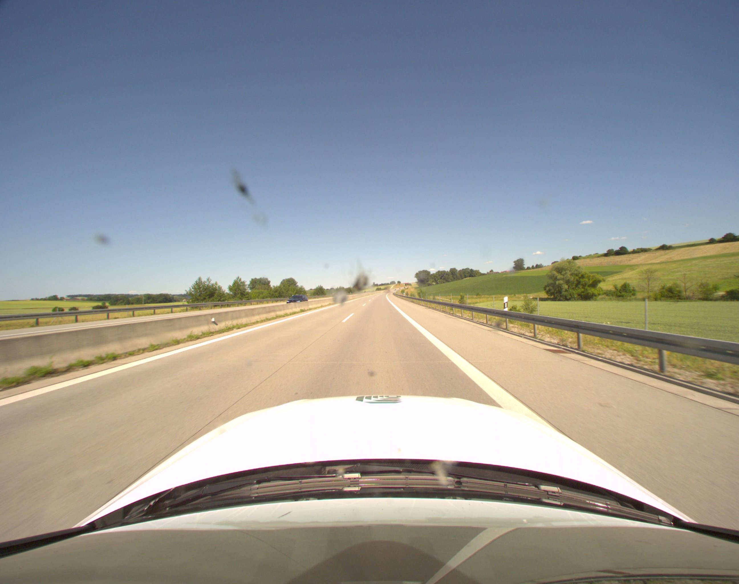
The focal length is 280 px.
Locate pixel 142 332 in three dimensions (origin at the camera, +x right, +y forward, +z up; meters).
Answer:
(-6.61, 7.88, -1.18)

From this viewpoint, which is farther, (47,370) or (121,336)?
(121,336)

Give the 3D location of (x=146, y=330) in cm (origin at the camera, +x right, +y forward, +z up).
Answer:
(-662, 804, -116)

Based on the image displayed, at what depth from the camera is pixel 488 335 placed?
31.0 feet

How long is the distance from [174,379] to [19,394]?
2017 millimetres

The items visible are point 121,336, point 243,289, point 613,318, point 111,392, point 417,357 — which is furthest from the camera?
point 613,318

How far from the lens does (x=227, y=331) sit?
1137 cm

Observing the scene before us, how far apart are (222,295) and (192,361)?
39.6m

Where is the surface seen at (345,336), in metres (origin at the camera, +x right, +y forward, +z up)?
(-1.01, 9.67, -1.60)

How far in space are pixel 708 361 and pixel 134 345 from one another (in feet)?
41.2

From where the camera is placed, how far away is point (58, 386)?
469 cm

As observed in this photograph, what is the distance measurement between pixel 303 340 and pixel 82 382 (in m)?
5.04

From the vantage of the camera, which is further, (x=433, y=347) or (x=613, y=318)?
(x=613, y=318)

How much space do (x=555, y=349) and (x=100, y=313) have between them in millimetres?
26472

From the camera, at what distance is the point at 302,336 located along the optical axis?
975 cm

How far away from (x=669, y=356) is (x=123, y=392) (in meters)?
10.2

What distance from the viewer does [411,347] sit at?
24.9 feet

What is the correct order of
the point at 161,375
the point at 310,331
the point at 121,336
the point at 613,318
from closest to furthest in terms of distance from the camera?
the point at 161,375, the point at 121,336, the point at 310,331, the point at 613,318

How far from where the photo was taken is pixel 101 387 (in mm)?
4635

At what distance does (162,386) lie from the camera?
15.3 ft

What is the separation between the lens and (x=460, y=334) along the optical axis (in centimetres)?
981

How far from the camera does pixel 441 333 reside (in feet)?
33.3

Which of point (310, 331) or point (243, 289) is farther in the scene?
point (243, 289)
